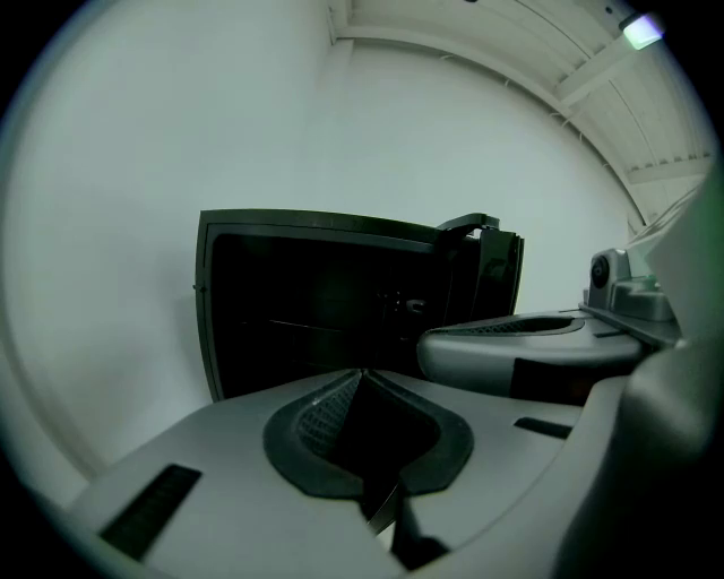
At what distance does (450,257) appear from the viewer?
0.184m

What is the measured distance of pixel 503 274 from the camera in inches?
5.46

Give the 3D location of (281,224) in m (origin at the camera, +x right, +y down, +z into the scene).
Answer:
(-0.096, -0.076, 0.183)

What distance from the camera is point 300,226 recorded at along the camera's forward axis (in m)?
0.184

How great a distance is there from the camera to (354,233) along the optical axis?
184 millimetres

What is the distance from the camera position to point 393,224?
180 mm

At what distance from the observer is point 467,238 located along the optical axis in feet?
0.566

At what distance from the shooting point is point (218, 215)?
18.0 cm

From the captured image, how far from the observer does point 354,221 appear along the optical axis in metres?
0.181

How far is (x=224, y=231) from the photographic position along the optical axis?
184mm

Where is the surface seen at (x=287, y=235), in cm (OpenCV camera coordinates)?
(-8.7, -6.3, 18.7)

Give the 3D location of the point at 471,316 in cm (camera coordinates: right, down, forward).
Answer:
(11.2, 2.8, 15.8)

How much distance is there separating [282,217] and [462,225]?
20.1 cm

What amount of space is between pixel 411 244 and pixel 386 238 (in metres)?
0.029

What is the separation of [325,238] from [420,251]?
0.109 metres
